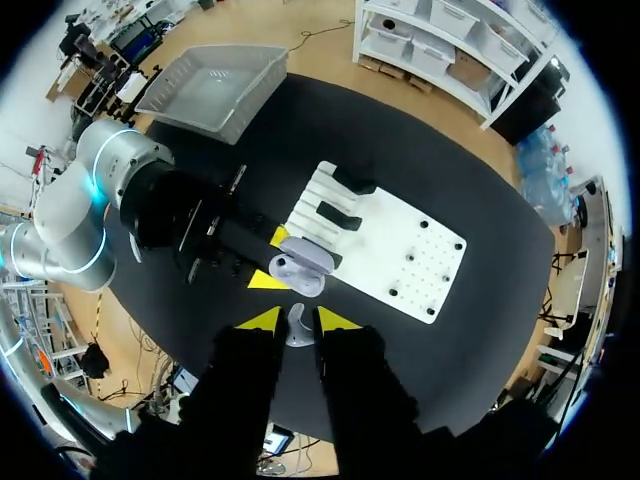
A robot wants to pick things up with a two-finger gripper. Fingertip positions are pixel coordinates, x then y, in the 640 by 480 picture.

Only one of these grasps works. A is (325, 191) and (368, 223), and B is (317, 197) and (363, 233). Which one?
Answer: B

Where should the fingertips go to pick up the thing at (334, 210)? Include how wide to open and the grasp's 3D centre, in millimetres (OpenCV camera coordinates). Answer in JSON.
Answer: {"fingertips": [[317, 201], [359, 234]], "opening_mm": 81, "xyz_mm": [46, -23, 313]}

